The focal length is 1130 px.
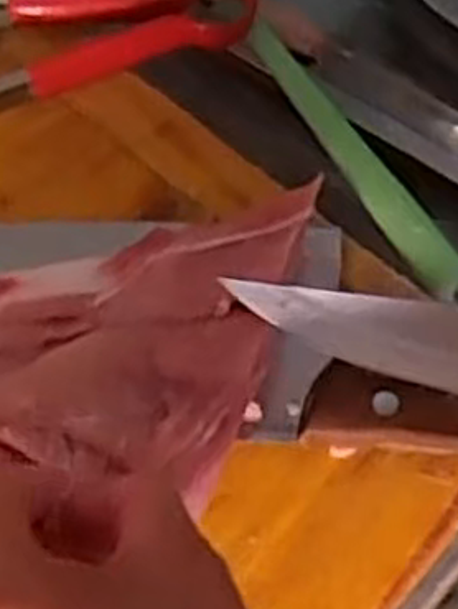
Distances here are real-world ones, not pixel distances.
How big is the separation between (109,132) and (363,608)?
22.1cm

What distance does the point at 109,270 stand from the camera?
1.418ft

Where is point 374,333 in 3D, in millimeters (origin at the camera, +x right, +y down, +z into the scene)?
(45, 9, 351)

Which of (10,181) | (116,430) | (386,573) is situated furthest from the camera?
(10,181)

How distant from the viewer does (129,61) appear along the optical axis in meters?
0.483

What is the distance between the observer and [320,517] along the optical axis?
43.5 centimetres

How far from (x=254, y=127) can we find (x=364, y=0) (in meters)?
0.098

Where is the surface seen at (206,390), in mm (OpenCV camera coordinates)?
(-8, 30, 389)

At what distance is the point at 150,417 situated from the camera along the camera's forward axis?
0.382 m

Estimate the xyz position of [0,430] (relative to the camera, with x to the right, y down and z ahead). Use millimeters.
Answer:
(-77, 43, 380)

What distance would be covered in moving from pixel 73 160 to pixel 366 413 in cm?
16.7

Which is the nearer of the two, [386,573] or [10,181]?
[386,573]

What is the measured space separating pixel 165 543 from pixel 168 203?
19.8 cm

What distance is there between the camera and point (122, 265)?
0.431 meters

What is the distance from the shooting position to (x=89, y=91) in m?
0.484

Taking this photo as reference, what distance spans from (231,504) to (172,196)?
133 mm

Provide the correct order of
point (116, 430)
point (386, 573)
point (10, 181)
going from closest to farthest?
point (116, 430) → point (386, 573) → point (10, 181)

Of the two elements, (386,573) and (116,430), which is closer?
(116,430)

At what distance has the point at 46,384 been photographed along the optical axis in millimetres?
389

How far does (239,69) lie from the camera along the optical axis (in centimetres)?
51.4

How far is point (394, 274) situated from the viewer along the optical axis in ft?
1.518

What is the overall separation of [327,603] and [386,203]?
0.164 meters
